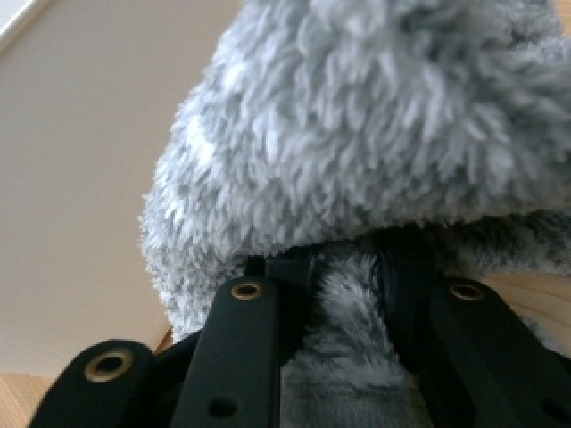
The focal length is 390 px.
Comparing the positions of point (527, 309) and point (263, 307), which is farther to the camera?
point (527, 309)

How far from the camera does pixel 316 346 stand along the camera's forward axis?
7.8 centimetres

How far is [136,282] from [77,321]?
36 millimetres

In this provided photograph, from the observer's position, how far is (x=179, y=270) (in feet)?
0.29

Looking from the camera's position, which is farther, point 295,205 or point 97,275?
point 97,275

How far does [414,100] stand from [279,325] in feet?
0.14

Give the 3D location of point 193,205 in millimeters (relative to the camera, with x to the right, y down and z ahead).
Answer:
(-18, -2, 77)

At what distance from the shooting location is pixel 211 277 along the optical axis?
86 millimetres

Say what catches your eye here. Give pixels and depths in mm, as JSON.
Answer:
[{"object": "grey fluffy cloth", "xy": [418, 134], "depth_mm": 56}]

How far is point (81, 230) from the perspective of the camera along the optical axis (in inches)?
7.84

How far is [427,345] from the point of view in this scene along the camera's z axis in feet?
0.22

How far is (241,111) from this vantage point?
65 mm

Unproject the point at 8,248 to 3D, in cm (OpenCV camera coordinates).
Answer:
(-12.6, 1.6, 17.9)

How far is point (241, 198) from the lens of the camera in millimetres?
70

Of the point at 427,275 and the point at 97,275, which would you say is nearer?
the point at 427,275

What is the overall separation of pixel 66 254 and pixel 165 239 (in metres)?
0.14

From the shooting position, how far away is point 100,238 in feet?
0.68

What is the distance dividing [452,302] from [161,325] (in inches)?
8.60
